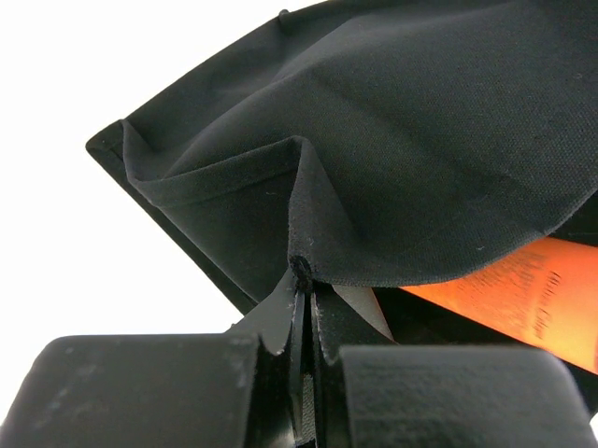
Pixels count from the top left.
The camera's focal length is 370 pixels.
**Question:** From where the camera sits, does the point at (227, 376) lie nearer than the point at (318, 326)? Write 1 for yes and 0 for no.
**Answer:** 1

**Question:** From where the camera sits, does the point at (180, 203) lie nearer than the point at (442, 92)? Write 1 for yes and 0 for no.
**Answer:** 0

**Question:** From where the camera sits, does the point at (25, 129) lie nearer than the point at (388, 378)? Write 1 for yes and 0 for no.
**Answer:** 0

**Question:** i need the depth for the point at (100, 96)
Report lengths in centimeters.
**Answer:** 25.9 centimetres

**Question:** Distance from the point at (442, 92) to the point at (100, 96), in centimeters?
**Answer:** 23.2 centimetres

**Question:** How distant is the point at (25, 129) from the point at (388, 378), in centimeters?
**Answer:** 29.2 centimetres

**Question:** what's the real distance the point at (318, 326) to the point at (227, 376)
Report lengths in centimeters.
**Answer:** 5.6 centimetres

